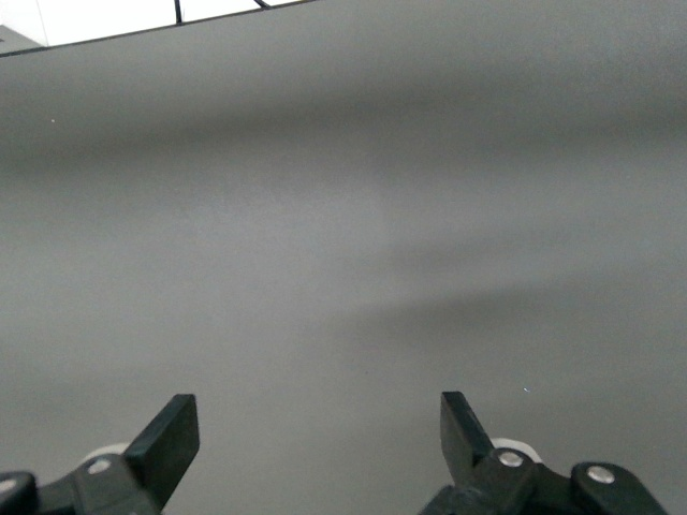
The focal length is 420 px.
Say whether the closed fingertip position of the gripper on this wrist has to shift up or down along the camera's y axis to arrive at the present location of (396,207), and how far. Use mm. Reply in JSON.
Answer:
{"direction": "up", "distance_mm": 123}

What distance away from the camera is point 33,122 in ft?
1.506

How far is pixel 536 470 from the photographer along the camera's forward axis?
102 mm

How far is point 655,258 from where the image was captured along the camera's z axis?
47.1 cm

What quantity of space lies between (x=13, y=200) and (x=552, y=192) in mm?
611

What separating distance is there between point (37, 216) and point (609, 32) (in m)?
0.663

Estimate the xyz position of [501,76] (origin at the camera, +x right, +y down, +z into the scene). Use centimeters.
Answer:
(16.7, -20.0, 44.6)

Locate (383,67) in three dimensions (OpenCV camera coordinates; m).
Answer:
(0.040, -0.210, 0.447)

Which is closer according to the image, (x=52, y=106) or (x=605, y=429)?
(x=52, y=106)

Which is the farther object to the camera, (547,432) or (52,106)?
(547,432)

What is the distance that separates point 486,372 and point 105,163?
501 mm

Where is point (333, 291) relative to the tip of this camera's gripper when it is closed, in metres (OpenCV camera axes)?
(-0.005, -0.029, 0.317)

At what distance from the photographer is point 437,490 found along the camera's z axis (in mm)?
515

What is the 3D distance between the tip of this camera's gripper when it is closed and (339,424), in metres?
0.366

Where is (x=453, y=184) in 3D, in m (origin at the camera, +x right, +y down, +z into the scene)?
(0.119, -0.087, 0.463)

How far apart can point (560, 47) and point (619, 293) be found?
11.10 inches

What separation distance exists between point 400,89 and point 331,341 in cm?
29.4

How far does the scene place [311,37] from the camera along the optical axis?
0.443 m

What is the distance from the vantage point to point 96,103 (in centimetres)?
45.6

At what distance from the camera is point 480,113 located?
45.2 centimetres

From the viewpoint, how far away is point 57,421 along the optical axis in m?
0.507

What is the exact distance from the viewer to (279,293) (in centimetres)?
48.3

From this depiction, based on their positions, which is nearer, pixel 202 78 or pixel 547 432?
pixel 202 78

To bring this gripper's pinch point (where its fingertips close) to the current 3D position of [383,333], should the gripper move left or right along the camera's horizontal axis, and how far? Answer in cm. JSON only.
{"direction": "right", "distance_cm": 5.3}

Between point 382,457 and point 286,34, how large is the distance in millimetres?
501
